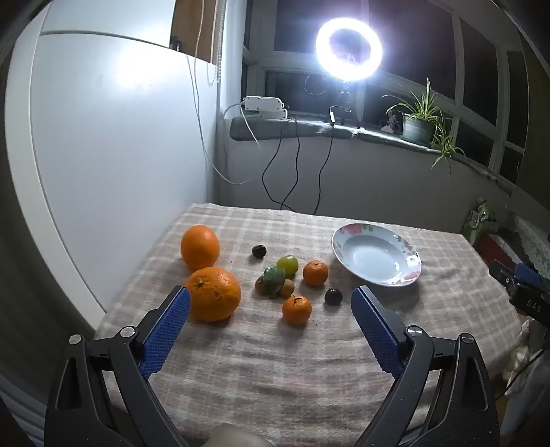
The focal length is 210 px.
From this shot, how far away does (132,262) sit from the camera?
32.0cm

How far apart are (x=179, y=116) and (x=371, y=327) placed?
522 millimetres

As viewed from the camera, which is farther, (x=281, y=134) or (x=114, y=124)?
(x=281, y=134)

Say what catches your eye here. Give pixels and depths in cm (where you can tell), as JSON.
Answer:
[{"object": "green fruit", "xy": [288, 264], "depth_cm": 32.4}, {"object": "empty floral plate", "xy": [376, 253], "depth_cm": 37.2}, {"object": "potted plant", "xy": [419, 120], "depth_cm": 58.8}, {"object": "ring light", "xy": [349, 50]}, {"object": "white cabinet wall", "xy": [120, 155], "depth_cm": 25.9}, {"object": "leaf", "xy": [274, 284], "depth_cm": 28.6}]

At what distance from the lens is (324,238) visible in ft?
1.376

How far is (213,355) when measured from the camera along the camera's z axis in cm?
20.6

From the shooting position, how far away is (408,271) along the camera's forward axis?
31.1 cm

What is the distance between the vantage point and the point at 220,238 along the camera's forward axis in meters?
0.400

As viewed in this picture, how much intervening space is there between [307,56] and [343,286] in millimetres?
1416

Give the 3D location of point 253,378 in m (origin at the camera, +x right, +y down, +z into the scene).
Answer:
(-0.019, 0.161, 0.187)

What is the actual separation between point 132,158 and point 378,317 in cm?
38.8

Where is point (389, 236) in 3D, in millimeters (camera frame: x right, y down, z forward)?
(245, 16, 389)

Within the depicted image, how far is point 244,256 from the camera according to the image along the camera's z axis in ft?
1.188

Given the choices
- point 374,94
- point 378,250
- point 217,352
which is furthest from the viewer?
point 374,94

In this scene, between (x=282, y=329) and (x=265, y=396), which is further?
(x=282, y=329)

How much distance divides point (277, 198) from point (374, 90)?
1.120 m

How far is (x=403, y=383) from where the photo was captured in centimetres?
4.1

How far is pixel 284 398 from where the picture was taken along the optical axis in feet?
0.546
